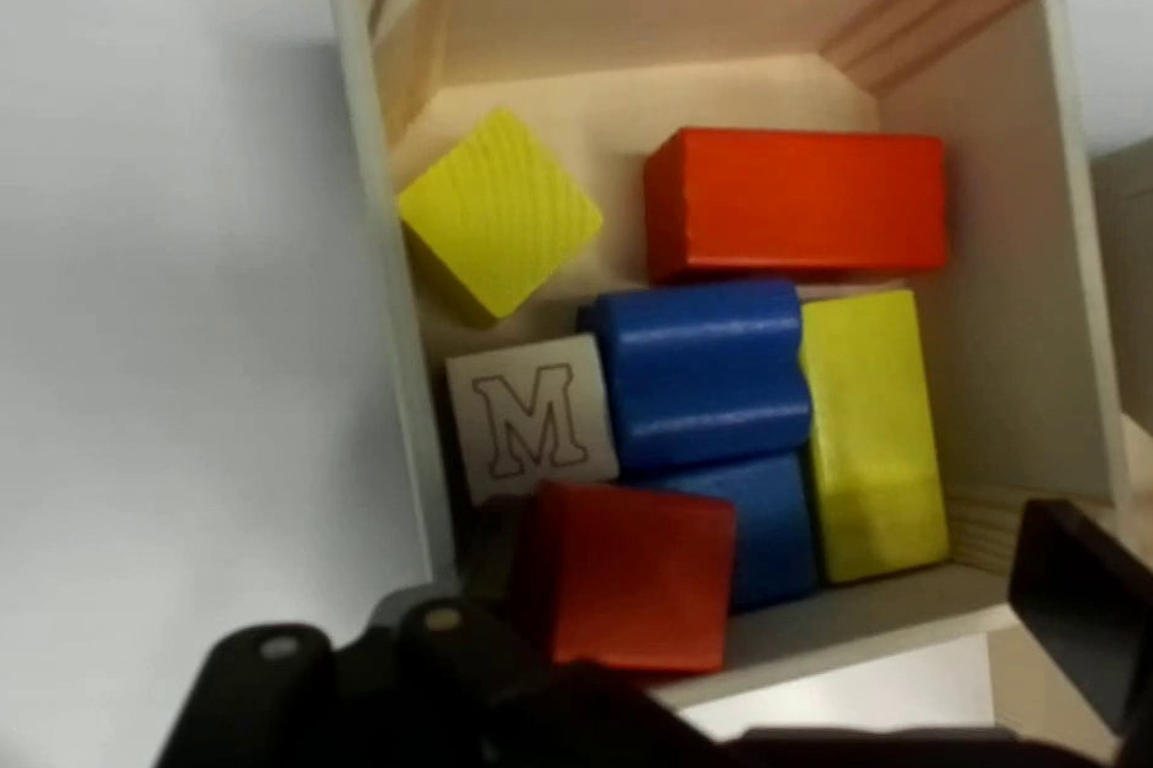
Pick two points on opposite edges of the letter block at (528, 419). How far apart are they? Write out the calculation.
Real size: about 3.1 cm
Edges: (455, 433), (606, 405)
Size in pixels = sqrt((606 - 455)^2 + (433 - 405)^2) = 154 px
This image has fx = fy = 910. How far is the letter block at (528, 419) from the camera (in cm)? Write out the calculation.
Depth = focal length * real size / size in pixels = 910 * 3.1 / 154 = 18.3 cm
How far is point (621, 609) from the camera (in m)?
0.16
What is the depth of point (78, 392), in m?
0.19
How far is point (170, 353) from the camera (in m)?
0.19
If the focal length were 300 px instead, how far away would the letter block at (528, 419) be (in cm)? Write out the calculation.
Depth = focal length * real size / size in pixels = 300 * 3.1 / 154 = 6.0 cm
